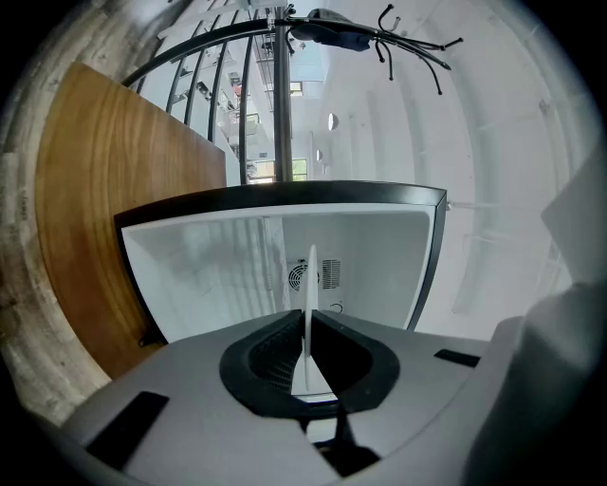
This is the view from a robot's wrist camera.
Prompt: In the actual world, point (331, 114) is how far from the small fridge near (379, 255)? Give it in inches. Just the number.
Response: 223.1

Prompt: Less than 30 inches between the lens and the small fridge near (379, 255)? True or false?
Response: True.

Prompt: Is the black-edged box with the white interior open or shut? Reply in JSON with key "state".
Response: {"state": "open"}

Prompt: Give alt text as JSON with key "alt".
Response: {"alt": "Fisheye view over a grey gripper facing a black-edged box with a white interior, beside a wooden surface and black railings"}

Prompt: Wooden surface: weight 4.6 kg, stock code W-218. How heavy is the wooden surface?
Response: The wooden surface weighs 4.6 kg.

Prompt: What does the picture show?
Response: A wide-angle view from a gripper looking into an open, white-lined box with a black rim, with a wooden surface, dark railings and a black rack with hooks nearby.

